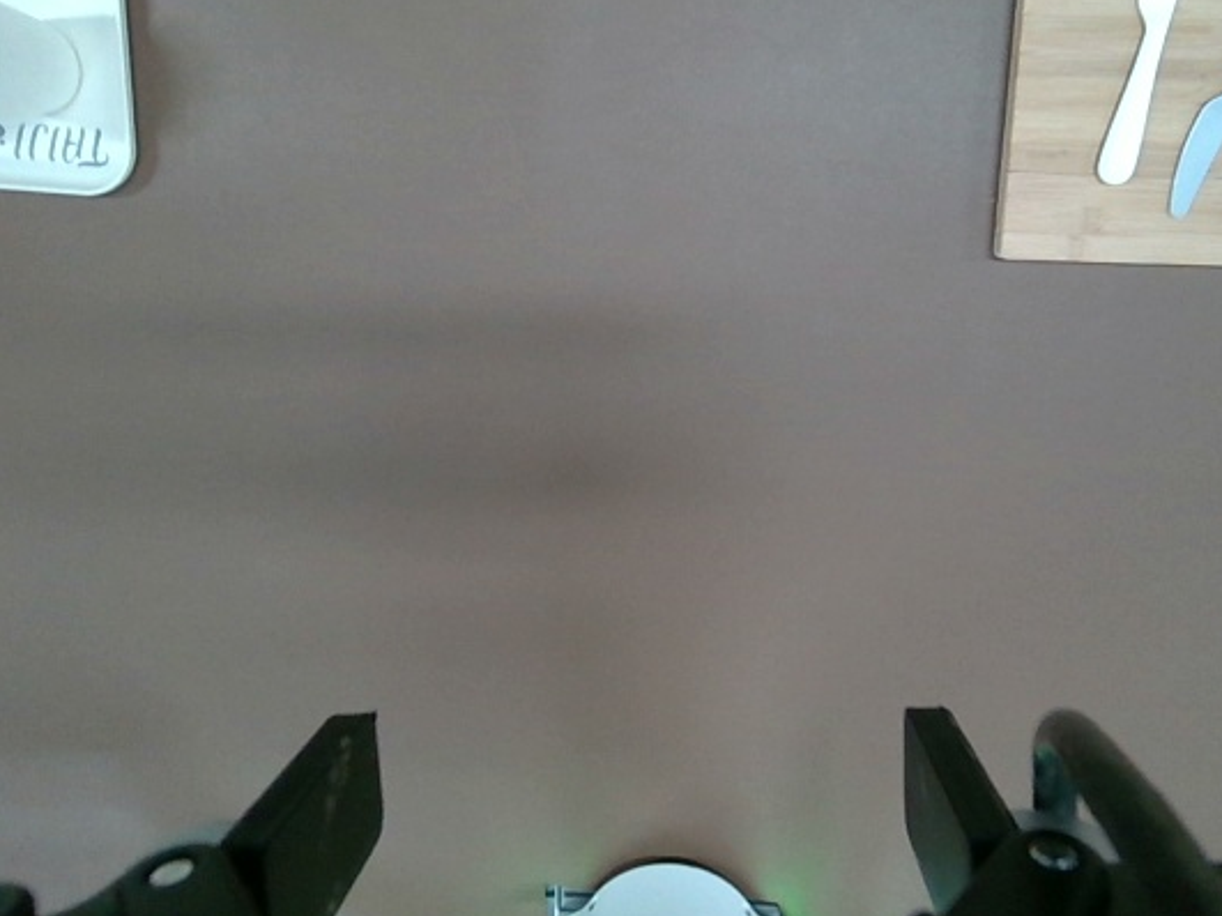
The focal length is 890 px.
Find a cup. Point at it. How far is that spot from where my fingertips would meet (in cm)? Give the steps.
Where the fingertips would meet: at (641, 723), depth ≈ 16.4 cm
Cup: at (17, 63), depth ≈ 56.4 cm
Ahead = object depth - fingertip depth = 56.4 - 16.4 = 40.0 cm
Right of the fingertips ≈ -42.5 cm
Down from the fingertips ≈ -27.5 cm
Distance = √(ahead² + right² + down²) = √(40.0² + (-42.5)² + (-27.5)²) = 64.5 cm
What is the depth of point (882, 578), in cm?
64.3
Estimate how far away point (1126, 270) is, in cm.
58.6
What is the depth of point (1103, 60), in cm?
54.7
